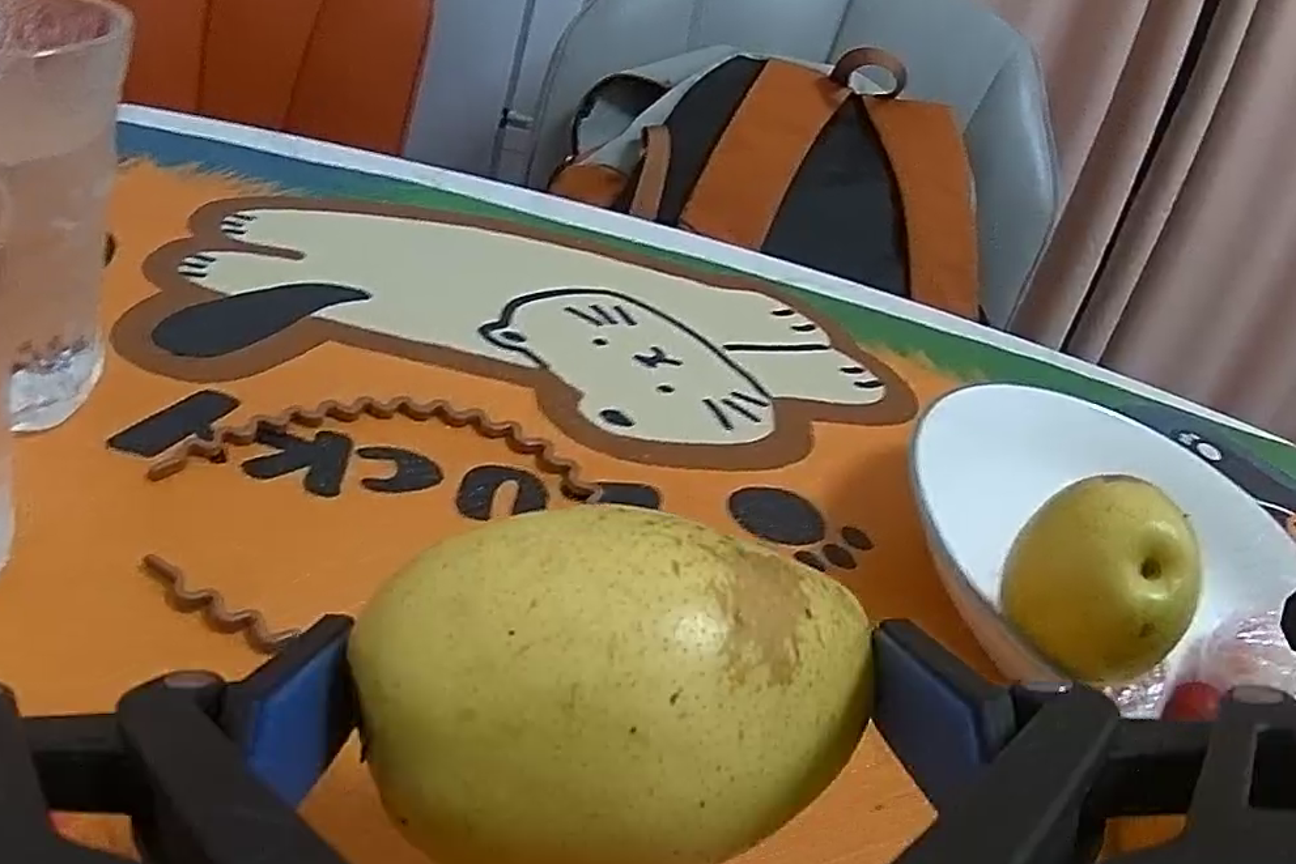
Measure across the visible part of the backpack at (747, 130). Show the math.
Real size ≈ 33.7 cm
Edges: (597, 85), (975, 199)
Apparent size = √((975 - 597)² + (199 - 85)²) = 395 px
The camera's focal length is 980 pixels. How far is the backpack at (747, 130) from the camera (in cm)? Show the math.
Distance from the camera = focal length · real size / apparent size = 980 · 33.7 / 395 = 83.6 cm
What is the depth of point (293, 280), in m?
0.394
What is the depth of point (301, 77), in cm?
94.5
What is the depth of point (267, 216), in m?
0.437
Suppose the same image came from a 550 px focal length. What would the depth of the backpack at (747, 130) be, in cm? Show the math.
Distance from the camera = focal length · real size / apparent size = 550 · 33.7 / 395 = 46.9 cm
